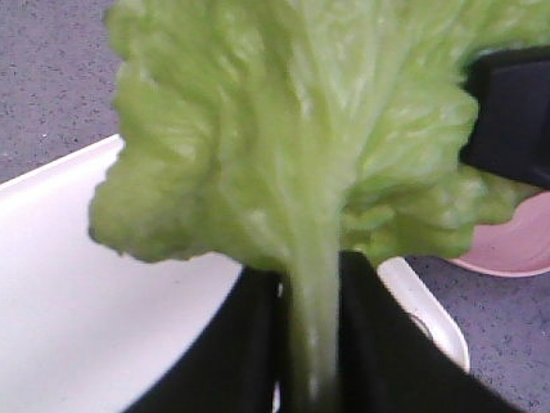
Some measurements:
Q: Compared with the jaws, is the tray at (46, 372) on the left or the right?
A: left
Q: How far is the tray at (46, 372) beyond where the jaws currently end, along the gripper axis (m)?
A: 0.178
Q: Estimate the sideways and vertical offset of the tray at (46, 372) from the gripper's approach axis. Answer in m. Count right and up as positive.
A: [-0.135, -0.175]
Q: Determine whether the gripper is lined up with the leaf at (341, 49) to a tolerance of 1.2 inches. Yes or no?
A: no
